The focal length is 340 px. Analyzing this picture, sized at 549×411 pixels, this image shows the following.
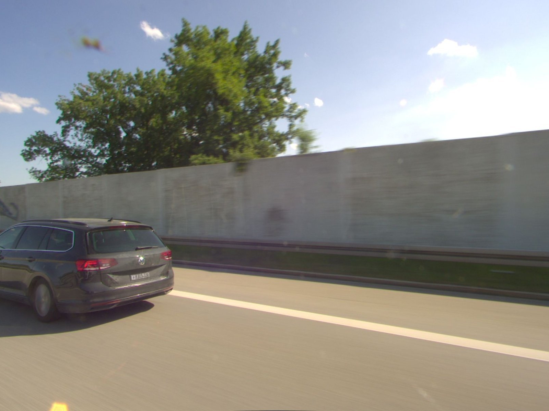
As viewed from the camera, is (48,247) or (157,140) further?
(157,140)

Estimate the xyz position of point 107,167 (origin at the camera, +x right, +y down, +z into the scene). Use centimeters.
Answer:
(-2259, -499, 4565)

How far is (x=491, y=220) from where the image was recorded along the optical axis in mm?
8339

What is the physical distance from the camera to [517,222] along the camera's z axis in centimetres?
806

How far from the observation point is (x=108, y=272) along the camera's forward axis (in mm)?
3994

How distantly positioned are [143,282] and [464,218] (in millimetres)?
8007

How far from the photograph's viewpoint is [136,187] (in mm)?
15070

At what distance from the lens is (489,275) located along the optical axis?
6.86 metres

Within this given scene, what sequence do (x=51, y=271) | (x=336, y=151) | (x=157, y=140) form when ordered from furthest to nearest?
(x=157, y=140) → (x=336, y=151) → (x=51, y=271)

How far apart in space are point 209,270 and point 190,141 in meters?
36.3

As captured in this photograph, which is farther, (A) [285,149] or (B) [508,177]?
(A) [285,149]

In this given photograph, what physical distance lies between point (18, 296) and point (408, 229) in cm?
872

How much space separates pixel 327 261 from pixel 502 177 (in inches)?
184

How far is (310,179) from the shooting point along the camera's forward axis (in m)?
10.7

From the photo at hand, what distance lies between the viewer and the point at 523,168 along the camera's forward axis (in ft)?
26.2

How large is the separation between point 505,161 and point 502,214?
123 cm

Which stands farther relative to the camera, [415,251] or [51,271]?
[415,251]

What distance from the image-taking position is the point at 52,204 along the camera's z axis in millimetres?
18969

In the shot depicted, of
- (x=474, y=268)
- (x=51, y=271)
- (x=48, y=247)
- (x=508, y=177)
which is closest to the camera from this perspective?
(x=51, y=271)

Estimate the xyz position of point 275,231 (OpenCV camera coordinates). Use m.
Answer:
(0.03, 0.84, 11.44)

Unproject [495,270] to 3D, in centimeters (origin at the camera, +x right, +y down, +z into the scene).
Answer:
(474, 133, 720)

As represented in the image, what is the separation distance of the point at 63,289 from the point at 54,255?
0.63m

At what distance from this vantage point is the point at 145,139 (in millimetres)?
42332
